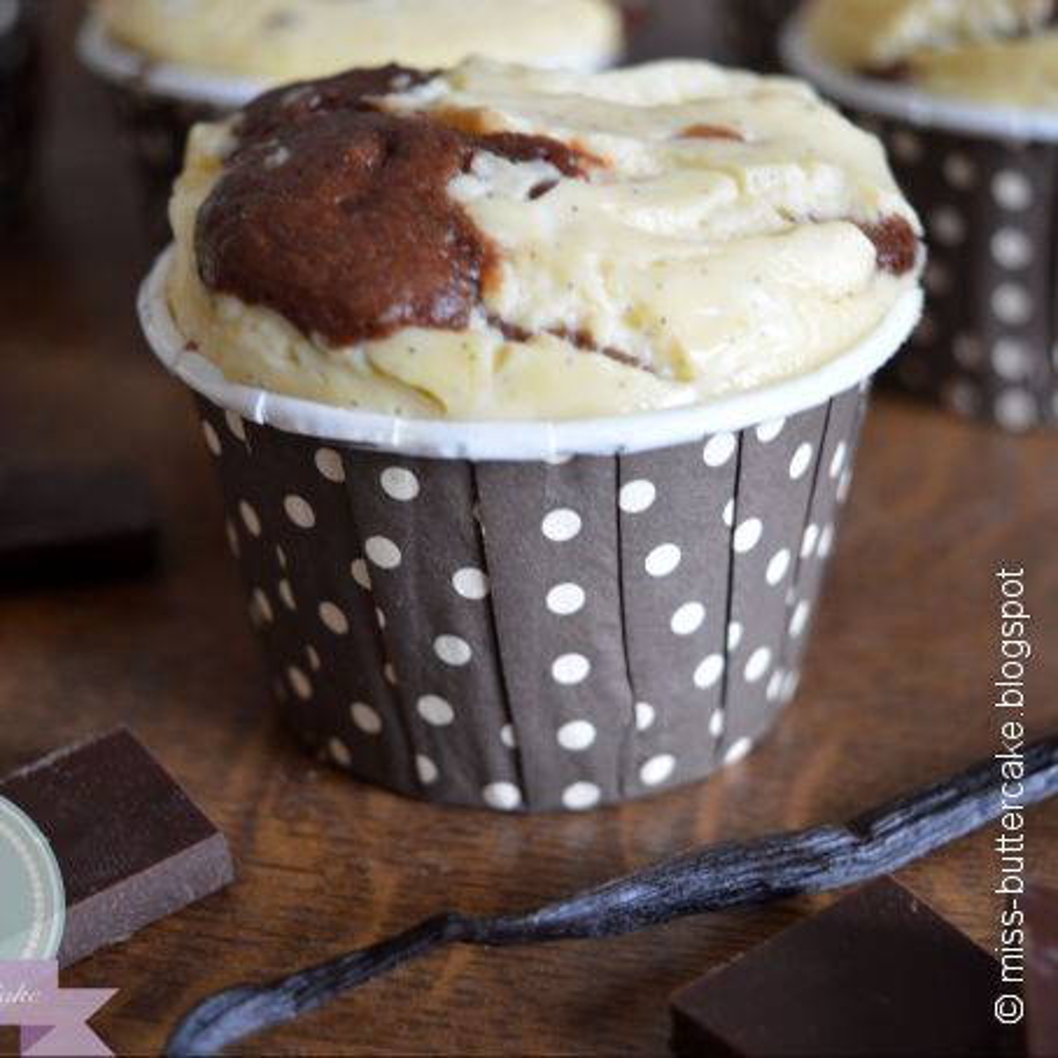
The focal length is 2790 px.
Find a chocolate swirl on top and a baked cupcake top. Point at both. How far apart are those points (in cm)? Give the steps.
Chocolate swirl on top: pixel (355, 210), depth ≈ 24.2 cm
Baked cupcake top: pixel (534, 236), depth ≈ 24.1 cm
Offset across the image ≈ 1.6 cm
Depth offset = 24.2 − 24.1 = 0.1 cm
Straight-line distance = √(offset across the image² + depth offset²) = √(1.6² + 0.1²) = 1.6 cm
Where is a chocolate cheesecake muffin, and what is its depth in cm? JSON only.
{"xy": [534, 404], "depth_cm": 23.7}
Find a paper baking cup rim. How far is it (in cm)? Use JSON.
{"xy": [516, 436], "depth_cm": 23.5}
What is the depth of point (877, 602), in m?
0.300
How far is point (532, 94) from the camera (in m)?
0.265
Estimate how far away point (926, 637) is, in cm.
29.2
